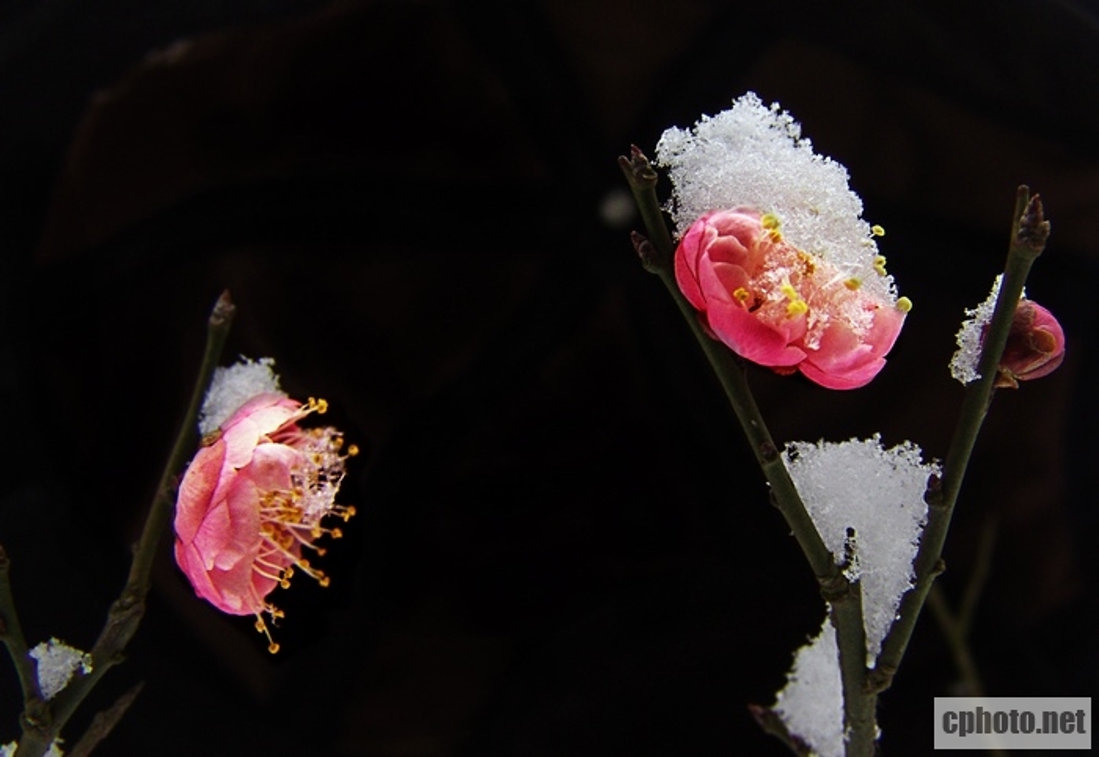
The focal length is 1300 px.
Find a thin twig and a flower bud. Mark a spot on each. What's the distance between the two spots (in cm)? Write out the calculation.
Thin twig: pixel (966, 431), depth ≈ 11.8 cm
Flower bud: pixel (1030, 346), depth ≈ 12.3 cm
Difference in the image plane ≈ 1.1 cm
Depth difference = 12.3 - 11.8 = 0.5 cm
Distance = √(difference in the image plane² + depth difference²) = √(1.1² + 0.5²) = 1.2 cm
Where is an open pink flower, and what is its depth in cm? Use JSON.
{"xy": [258, 506], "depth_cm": 14.0}
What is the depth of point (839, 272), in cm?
12.9
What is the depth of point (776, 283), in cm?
12.5
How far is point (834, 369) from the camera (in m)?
0.126
